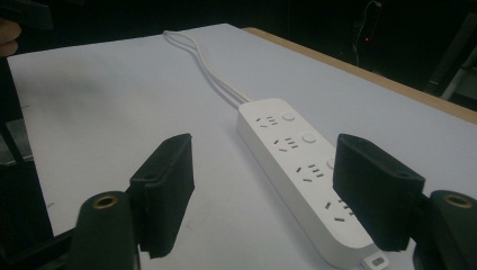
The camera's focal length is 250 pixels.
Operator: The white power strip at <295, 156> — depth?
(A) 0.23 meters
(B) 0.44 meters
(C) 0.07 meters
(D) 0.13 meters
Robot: (A)
